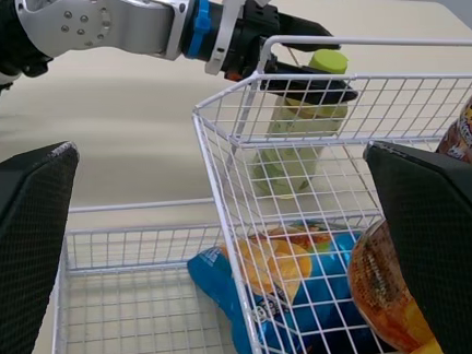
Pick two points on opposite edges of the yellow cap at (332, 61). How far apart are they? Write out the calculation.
True span ≈ 2.9 cm
Opposite edges: (313, 57), (346, 64)
Span in the image = sqrt((346 - 313)^2 + (64 - 57)^2) = 34 px
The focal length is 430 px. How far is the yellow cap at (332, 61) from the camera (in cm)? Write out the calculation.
Distance = focal length * true span / span in the image = 430 * 2.9 / 34 = 36.7 cm
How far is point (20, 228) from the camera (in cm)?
6.9
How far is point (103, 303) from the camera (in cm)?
33.6
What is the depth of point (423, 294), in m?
0.080
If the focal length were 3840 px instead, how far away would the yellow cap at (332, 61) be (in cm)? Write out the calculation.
Distance = focal length * true span / span in the image = 3840 * 2.9 / 34 = 327.5 cm
